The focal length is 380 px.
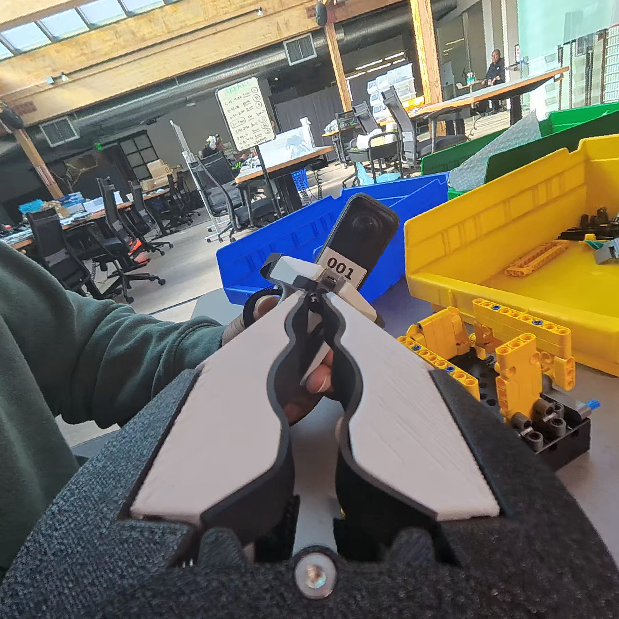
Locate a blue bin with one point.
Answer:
(284, 243)

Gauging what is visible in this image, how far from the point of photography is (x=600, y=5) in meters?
4.100

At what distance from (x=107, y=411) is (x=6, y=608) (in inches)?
14.07

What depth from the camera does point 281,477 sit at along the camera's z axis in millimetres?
69

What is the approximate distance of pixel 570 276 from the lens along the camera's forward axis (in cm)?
38.0

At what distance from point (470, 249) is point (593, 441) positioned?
248mm

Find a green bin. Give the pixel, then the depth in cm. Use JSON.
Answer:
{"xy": [590, 126], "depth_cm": 56.1}

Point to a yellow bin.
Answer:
(516,288)

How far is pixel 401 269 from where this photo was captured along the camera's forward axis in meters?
0.511

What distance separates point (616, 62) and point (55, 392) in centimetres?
607.0

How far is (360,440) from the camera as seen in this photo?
7.4 centimetres

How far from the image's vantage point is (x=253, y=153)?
3.487 metres

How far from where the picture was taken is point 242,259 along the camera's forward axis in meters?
0.565

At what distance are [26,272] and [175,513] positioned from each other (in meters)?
0.379

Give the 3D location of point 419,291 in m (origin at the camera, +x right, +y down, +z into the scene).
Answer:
(0.114, -0.015, 0.385)

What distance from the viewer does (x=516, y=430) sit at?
202 mm

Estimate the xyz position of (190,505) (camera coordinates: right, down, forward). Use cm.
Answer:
(-2.0, 3.4, 6.3)
